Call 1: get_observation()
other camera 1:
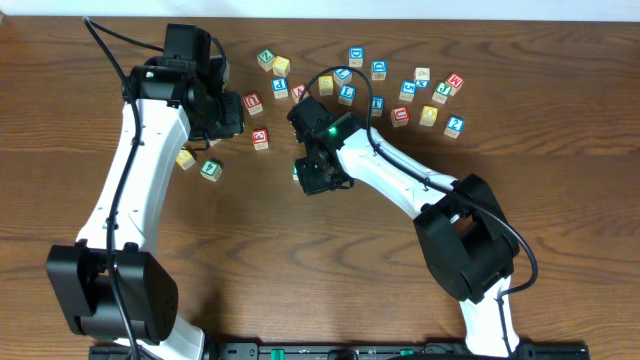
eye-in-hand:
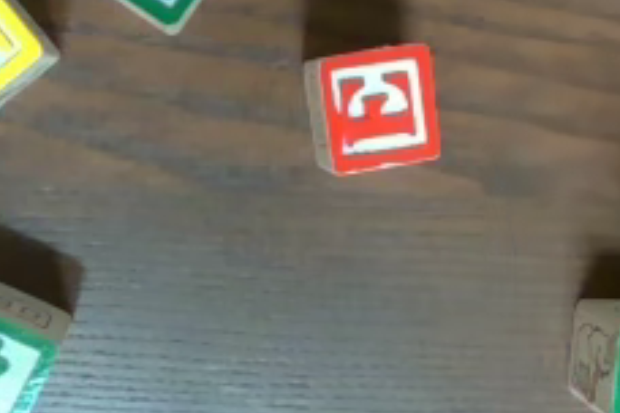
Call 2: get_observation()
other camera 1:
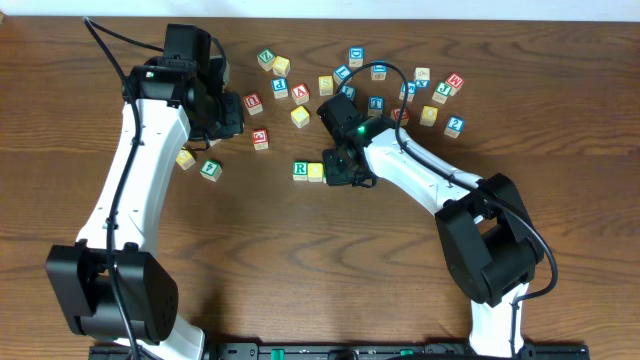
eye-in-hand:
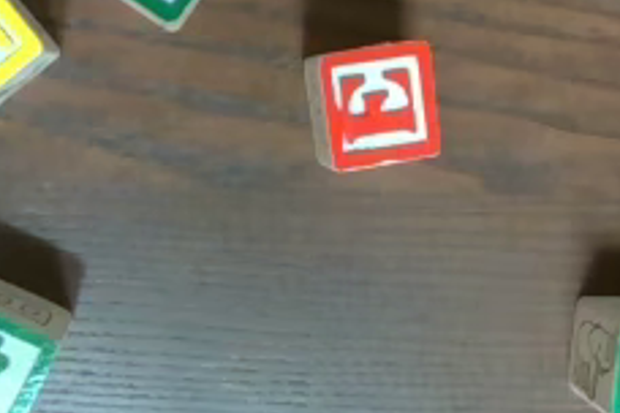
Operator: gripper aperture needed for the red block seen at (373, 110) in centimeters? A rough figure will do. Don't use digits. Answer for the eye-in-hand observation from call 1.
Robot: three centimetres
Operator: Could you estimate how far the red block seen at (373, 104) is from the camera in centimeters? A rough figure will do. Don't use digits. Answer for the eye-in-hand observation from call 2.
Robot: twenty-three centimetres
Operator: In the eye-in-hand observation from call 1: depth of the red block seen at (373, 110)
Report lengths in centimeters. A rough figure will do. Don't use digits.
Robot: twenty-three centimetres
